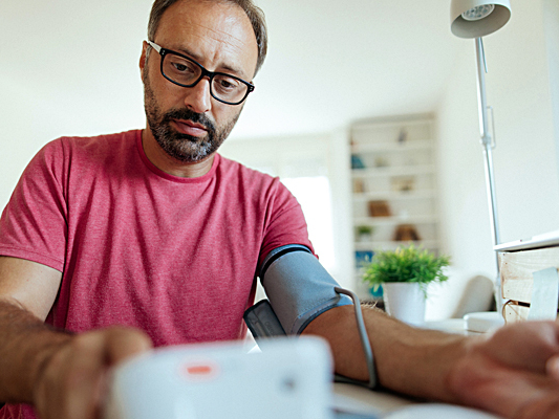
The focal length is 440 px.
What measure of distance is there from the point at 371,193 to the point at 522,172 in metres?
3.46

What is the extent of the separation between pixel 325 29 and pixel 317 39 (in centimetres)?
14

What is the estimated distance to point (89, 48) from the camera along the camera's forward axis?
3646 millimetres

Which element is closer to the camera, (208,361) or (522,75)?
(208,361)

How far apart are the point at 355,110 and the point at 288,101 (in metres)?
0.93

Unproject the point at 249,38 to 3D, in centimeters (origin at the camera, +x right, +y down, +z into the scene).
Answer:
(-7, -38, 98)

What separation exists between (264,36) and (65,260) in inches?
27.7

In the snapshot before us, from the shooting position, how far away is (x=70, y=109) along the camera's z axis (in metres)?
4.91

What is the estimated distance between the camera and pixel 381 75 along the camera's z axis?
4.43 m

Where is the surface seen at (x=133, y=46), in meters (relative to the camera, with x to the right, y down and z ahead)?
(-1.23, -1.37, 3.63)

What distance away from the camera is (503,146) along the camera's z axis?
2.59m

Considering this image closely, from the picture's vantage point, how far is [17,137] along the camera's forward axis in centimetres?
420

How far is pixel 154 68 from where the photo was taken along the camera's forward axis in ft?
3.07

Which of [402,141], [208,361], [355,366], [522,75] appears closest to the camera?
[208,361]

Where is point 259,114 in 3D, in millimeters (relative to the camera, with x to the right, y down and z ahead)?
(-248, -1173, 5385)

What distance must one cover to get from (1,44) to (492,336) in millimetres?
4277

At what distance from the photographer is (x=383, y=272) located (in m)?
1.55

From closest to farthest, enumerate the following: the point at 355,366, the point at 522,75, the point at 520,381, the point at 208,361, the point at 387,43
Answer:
the point at 208,361 < the point at 520,381 < the point at 355,366 < the point at 522,75 < the point at 387,43

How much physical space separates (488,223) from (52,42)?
3.70m

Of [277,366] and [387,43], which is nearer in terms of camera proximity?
[277,366]

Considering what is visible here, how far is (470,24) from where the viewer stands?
152 cm

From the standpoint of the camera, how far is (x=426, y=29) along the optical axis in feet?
11.6

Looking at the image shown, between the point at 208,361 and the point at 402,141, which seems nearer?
the point at 208,361
